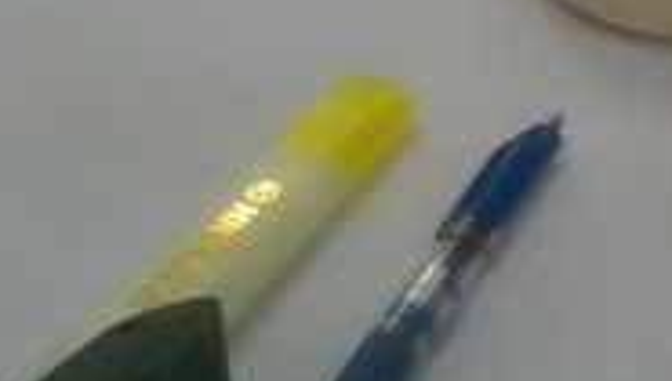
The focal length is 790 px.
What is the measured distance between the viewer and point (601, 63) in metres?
0.26

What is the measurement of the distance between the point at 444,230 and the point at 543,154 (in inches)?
1.61

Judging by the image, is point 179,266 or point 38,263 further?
point 38,263

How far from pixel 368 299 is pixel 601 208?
6.8 cm

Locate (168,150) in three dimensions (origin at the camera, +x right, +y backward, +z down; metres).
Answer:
(-0.045, -0.236, -0.010)

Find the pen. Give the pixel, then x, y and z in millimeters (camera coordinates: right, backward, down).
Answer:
(397,335), at (13, -166, 31)

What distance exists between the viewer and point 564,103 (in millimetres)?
240

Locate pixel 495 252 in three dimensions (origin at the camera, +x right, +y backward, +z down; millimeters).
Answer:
(40, -194, 15)

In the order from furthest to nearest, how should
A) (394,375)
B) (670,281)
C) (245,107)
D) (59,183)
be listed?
1. (245,107)
2. (59,183)
3. (670,281)
4. (394,375)

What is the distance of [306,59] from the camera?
0.27 meters

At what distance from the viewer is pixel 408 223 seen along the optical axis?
0.20m

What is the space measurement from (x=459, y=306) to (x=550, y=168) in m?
0.06

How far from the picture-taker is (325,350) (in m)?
0.17

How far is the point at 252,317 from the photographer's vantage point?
185 mm

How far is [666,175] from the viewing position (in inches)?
8.28

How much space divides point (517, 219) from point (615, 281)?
0.104ft

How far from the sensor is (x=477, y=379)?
16.5 centimetres
